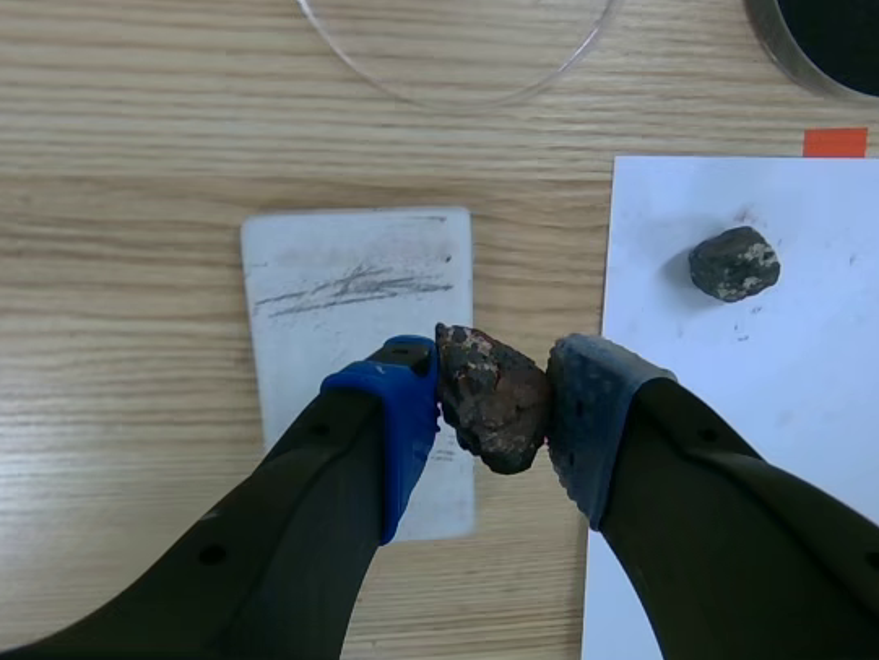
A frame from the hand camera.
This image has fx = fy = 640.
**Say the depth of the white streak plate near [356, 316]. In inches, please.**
approx. 6.9 inches

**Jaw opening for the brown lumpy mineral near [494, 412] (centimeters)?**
approx. 2.3 centimeters

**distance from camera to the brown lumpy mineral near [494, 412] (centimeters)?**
approx. 13.0 centimeters

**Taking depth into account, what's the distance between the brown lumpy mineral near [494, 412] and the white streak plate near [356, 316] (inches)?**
approx. 2.4 inches

